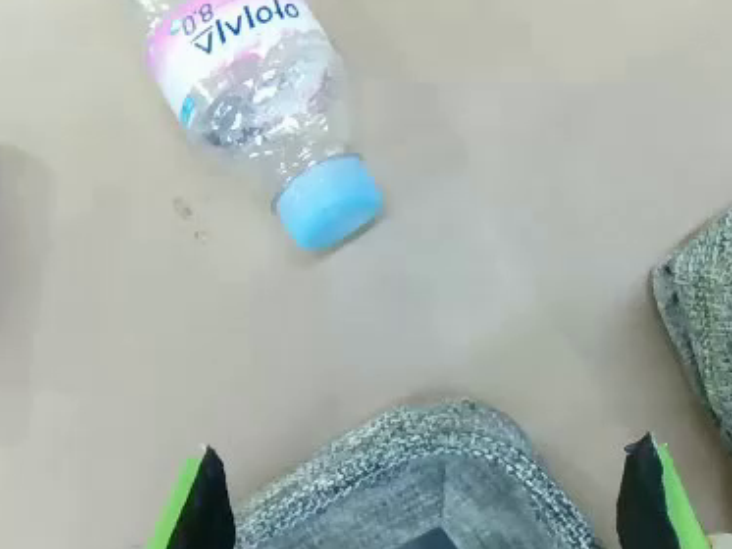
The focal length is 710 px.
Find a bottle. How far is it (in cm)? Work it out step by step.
Position in the image: (246, 65)
Edge pixels: (165, 98), (309, 10)
Size in pixels = √((309 - 165)² + (98 - 10)²) = 169 px
True size ≈ 5.5 cm
Depth = focal length · true size / size in pixels = 710 · 5.5 / 169 = 23.1 cm
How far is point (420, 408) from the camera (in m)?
0.240
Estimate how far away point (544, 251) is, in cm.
23.9
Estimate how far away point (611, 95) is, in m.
0.241
